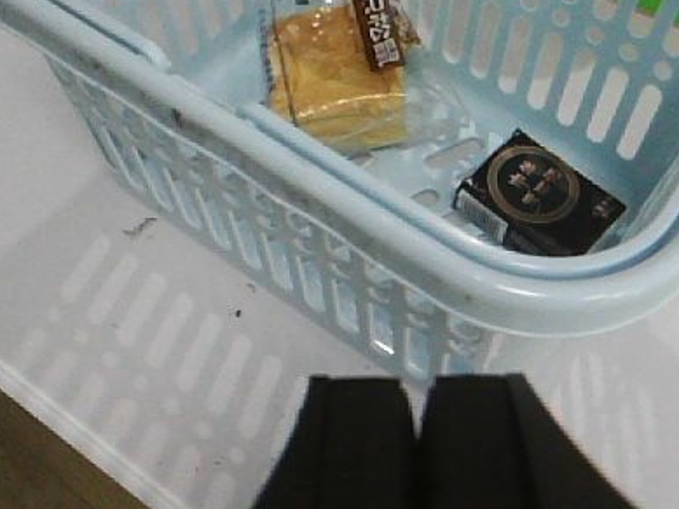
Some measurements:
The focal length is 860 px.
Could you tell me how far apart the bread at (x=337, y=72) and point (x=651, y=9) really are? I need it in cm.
About 15.9 cm
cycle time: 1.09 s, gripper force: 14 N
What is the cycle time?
The cycle time is 1.09 s.
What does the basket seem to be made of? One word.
Plastic
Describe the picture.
A light blue slotted basket on a white surface holds a clear-wrapped yellowish food item and a small black box, with dark gripper fingers at the bottom edge.
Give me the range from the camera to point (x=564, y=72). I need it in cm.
About 44.0 cm
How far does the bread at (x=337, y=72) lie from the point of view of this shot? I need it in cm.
About 44.4 cm
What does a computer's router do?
Forwards data between networks
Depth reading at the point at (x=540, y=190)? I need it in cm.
About 43.4 cm
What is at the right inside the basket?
It is a small black box with a round gold-coloured emblem on it.
